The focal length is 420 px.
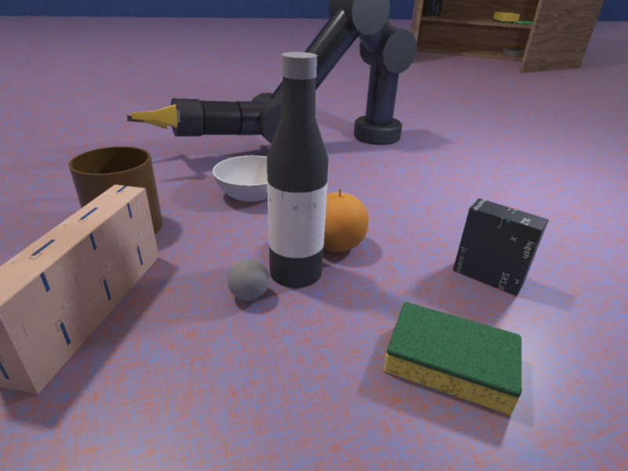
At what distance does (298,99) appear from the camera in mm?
360

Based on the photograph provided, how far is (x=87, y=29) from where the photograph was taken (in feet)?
7.177

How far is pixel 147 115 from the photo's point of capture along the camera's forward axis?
0.623m

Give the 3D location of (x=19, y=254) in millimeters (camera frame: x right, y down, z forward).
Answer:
(-237, 15, 334)

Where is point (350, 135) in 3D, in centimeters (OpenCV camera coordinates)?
(7.8, -21.5, 89.1)

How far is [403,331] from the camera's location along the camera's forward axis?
0.364 m

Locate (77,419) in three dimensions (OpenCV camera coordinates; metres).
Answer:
(-0.178, 0.138, 0.312)

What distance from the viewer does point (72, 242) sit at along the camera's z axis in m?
0.350

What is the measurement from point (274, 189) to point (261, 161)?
0.277 m

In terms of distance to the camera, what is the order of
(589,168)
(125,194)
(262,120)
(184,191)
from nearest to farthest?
(125,194) < (184,191) < (262,120) < (589,168)

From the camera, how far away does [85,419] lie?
12.30 inches

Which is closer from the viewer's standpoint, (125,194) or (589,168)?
(125,194)

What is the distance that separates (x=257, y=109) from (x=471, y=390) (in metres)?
0.564

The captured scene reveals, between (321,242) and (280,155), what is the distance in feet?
0.352

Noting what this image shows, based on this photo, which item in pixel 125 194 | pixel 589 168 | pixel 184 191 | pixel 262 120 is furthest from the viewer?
pixel 589 168

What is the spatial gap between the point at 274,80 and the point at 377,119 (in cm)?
60.2

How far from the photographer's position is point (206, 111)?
26.74 inches

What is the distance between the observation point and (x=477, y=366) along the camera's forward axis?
0.333 m

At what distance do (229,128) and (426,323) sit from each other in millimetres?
489

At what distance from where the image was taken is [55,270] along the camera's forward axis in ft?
1.082

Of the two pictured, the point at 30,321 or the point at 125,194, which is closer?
the point at 30,321

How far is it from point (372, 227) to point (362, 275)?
0.112 metres
